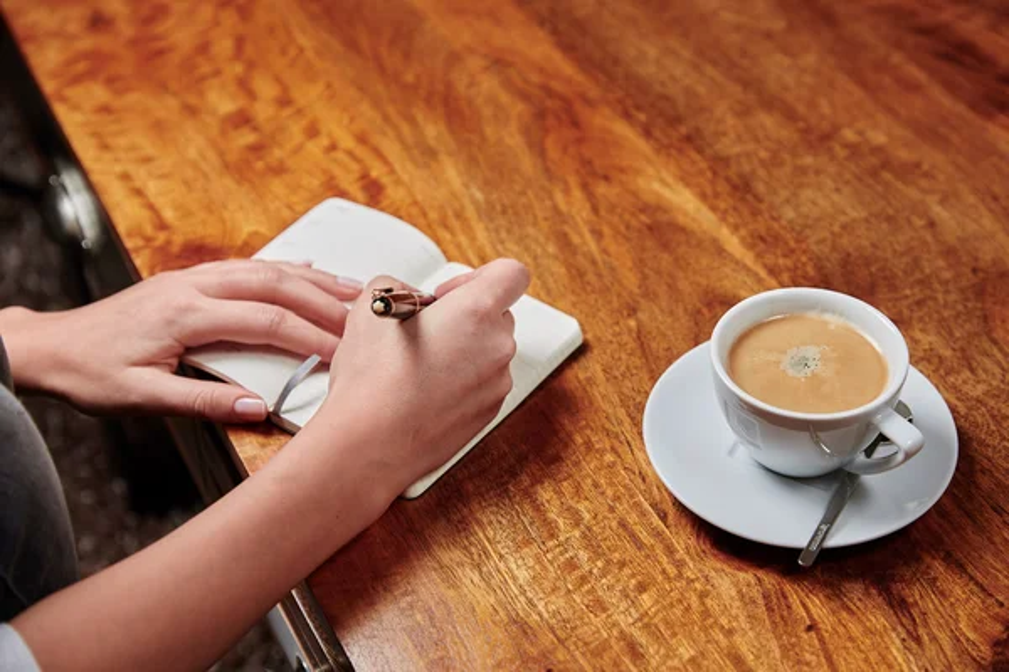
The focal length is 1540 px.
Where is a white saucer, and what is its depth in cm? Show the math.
Location: (772, 494)
Edges: (644, 444), (944, 491)
Size in pixels = √((944 - 644)² + (491 - 444)²) = 304 px
Actual size ≈ 14.3 cm
Distance = focal length · actual size / size in pixels = 1540 · 14.3 / 304 = 72.4 cm
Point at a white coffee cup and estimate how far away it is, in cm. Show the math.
Location: (816, 429)
Edges: (722, 316), (900, 464)
Size in pixels = √((900 - 722)² + (464 - 316)²) = 231 px
Actual size ≈ 10.6 cm
Distance = focal length · actual size / size in pixels = 1540 · 10.6 / 231 = 70.7 cm
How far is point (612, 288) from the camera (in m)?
0.856
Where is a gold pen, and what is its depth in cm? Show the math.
Location: (399, 303)
Edges: (372, 303), (433, 301)
Size in pixels = √((433 - 372)² + (303 - 301)²) = 61 px
Actual size ≈ 2.9 cm
Distance = focal length · actual size / size in pixels = 1540 · 2.9 / 61 = 73.2 cm
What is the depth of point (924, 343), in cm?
79.9
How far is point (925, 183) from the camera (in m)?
0.891
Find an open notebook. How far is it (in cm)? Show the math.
Location: (369, 259)
Edges: (194, 350), (581, 330)
Size in pixels = √((581 - 194)² + (350 - 330)²) = 388 px
Actual size ≈ 21.8 cm
Distance = focal length · actual size / size in pixels = 1540 · 21.8 / 388 = 86.5 cm
